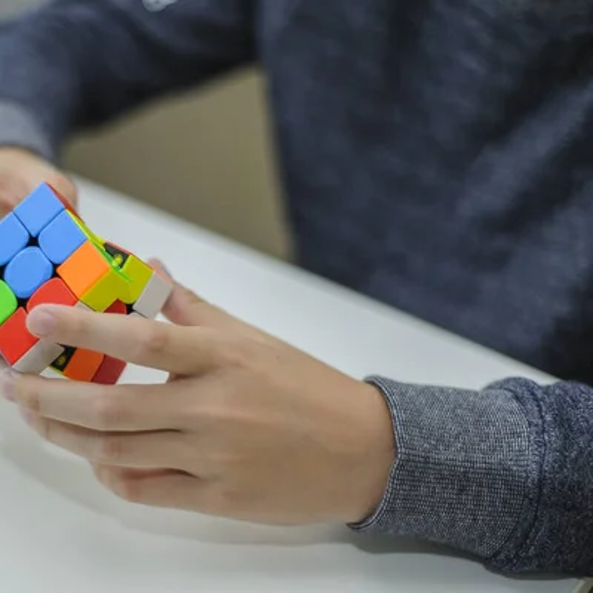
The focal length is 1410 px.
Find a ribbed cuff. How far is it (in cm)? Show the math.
Location: (455, 467)
Opposite edges: (448, 389), (464, 550)
Size in pixels = sqrt((464 - 448)^2 + (550 - 389)^2) = 162 px
Actual size ≈ 6.7 cm
Depth = focal length * actual size / size in pixels = 1410 * 6.7 / 162 = 58.3 cm
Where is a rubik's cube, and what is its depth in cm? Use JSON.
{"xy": [51, 276], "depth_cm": 56.8}
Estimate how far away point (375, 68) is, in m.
0.77
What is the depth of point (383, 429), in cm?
58.9
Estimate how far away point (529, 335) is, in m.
0.74
